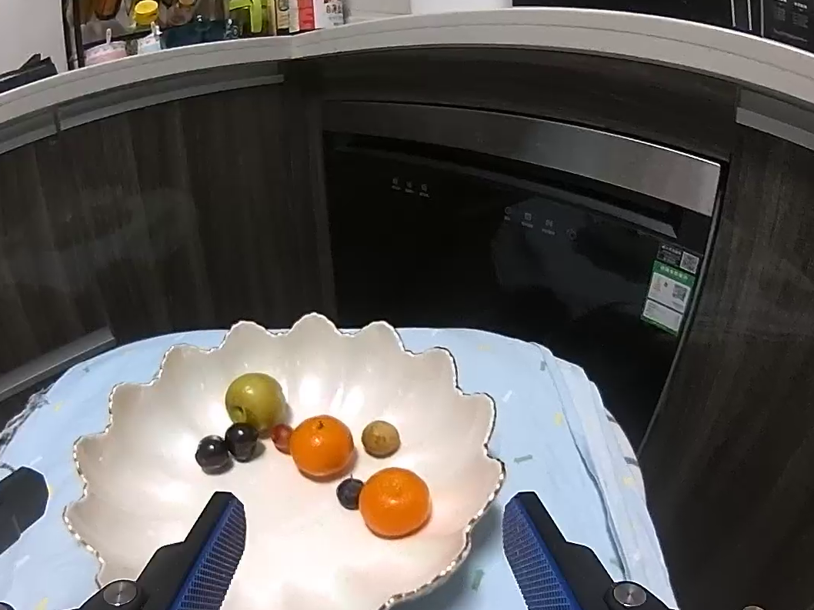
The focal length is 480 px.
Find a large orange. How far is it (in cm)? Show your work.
Position in the image: (395, 501)
Endpoints: (364, 520), (425, 485)
Size in pixels = sqrt((425 - 364)**2 + (520 - 485)**2) = 70 px
Physical size ~ 4.4 cm
Depth = focal length * physical size / size in pixels = 480 * 4.4 / 70 = 30.2 cm
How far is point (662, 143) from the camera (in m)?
0.325
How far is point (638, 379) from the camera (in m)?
0.452
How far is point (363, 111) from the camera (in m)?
0.600
